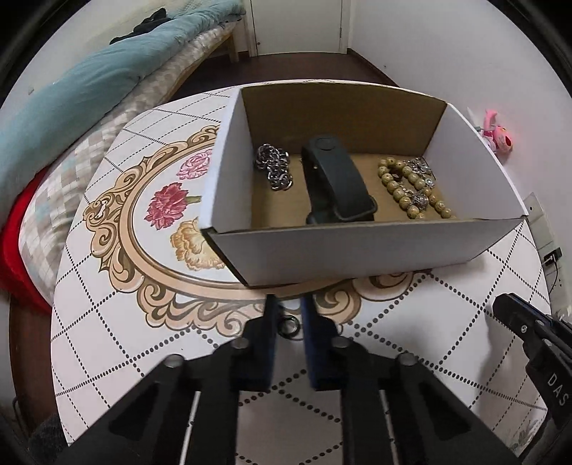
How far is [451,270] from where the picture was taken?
133 millimetres

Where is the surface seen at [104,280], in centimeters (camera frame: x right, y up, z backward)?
(-16.0, -3.3, -14.0)

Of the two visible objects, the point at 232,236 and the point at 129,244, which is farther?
the point at 129,244

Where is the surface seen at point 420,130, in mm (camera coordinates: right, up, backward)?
(121, 103, -154)

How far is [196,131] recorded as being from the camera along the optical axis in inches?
8.52

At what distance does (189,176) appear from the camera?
183 mm

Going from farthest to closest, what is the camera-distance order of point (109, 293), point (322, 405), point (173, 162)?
1. point (173, 162)
2. point (109, 293)
3. point (322, 405)

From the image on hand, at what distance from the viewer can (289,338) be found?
0.399ft

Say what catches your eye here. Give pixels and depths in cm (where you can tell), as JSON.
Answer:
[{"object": "dark ring", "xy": [288, 326]}, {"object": "patterned table", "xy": [411, 340], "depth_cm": 11.5}, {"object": "open cardboard box", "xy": [358, 247], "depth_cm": 8.9}, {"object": "black wristband", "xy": [338, 179], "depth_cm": 10.6}, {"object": "silver chain", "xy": [274, 166]}]

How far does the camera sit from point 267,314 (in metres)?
0.104

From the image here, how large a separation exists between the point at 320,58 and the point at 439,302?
209.1cm

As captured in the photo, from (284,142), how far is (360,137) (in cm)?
6.7

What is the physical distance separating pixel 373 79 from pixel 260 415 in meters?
1.817

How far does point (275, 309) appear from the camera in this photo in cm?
11.0

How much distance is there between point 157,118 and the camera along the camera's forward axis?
24.8cm

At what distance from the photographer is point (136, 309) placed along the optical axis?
130mm

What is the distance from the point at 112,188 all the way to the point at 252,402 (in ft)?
0.837

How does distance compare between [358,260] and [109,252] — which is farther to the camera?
[109,252]
